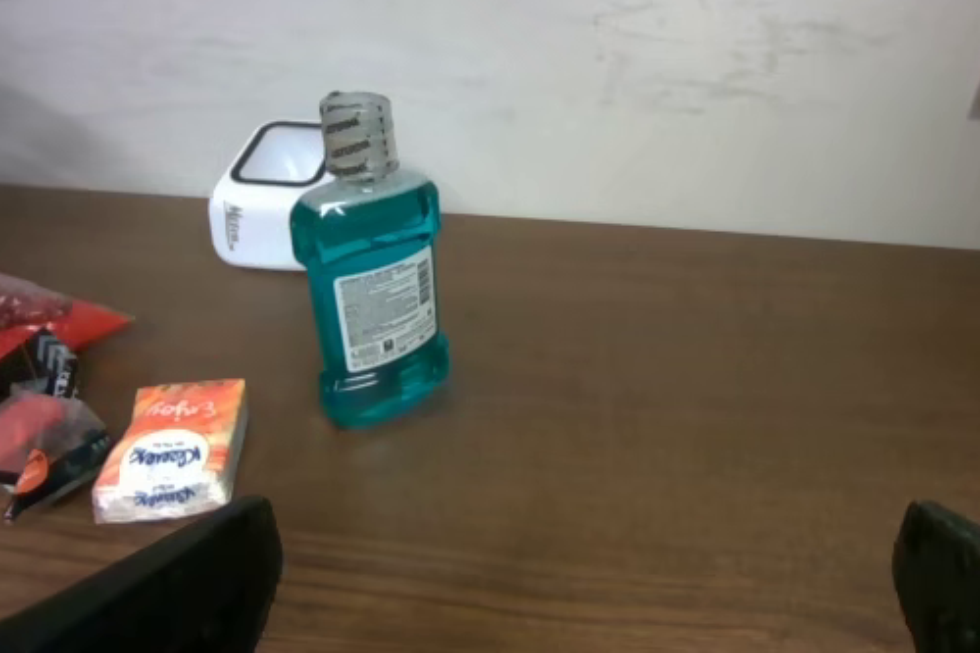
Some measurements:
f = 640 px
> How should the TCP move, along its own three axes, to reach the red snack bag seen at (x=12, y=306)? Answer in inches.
Left by 13.3 in / down by 3.5 in / forward by 10.3 in
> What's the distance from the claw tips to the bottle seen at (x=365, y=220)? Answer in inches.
9.7 in
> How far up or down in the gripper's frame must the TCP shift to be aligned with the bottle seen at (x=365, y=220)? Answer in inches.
Down by 0.9 in
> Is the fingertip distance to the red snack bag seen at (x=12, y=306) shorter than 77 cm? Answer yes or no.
Yes
